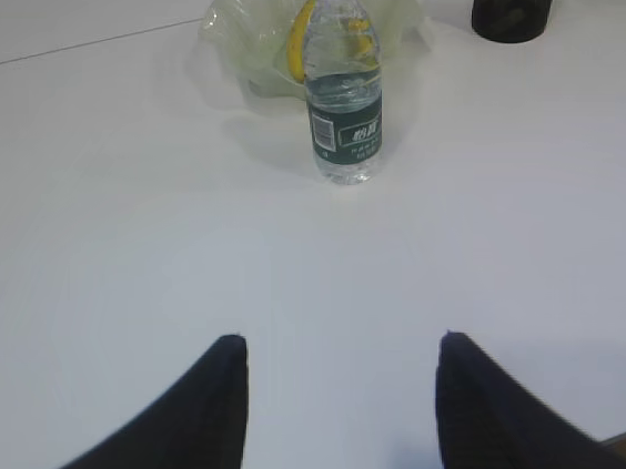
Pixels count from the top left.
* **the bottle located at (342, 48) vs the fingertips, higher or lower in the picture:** Higher.
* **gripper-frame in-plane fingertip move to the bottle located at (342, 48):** Right 0.1in, up 2.1in.
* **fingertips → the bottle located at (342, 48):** 11.9in.
